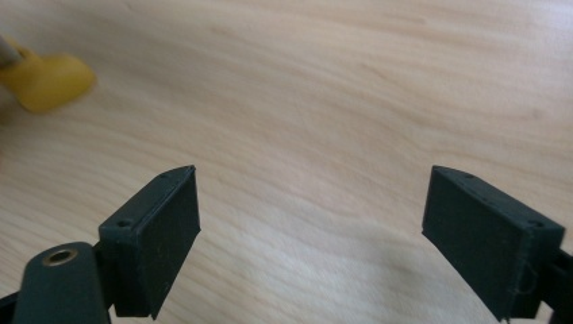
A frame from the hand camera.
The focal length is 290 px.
The distance between the lens and pixel (87, 161) is 165 millimeters.
The distance between the lens and pixel (114, 124) is 178 millimeters.
Of pixel (423, 16) and pixel (108, 18), the lower depth value goes to pixel (423, 16).
The camera sees pixel (222, 253) at a depth of 132 millimeters.
